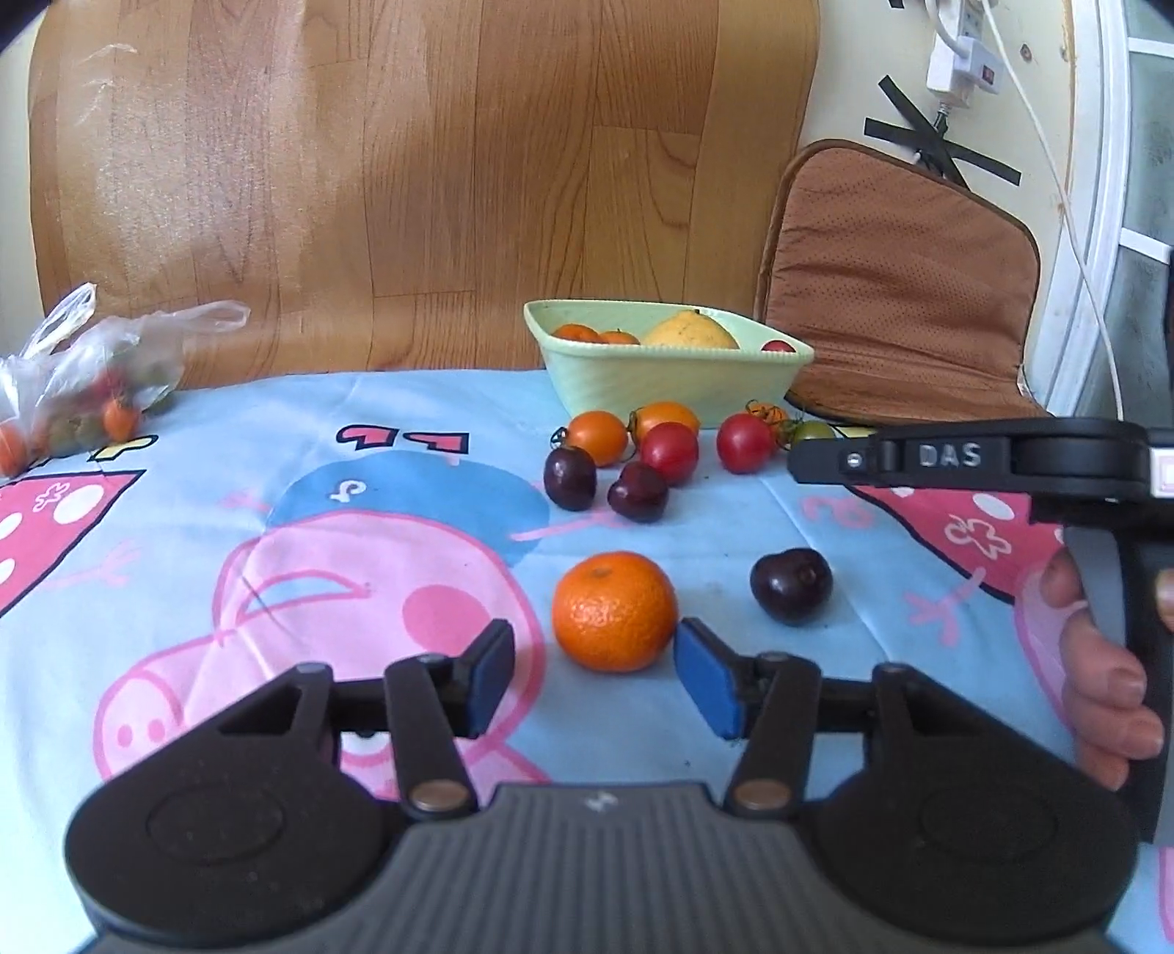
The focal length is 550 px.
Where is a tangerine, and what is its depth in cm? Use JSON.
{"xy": [613, 610], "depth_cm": 14.1}
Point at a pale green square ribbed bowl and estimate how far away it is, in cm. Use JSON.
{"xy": [617, 379], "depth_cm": 28.8}
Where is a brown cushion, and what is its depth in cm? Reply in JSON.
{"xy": [910, 282], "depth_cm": 43.5}
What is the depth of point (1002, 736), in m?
0.059
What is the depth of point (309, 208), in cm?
34.8
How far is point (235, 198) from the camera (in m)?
0.326
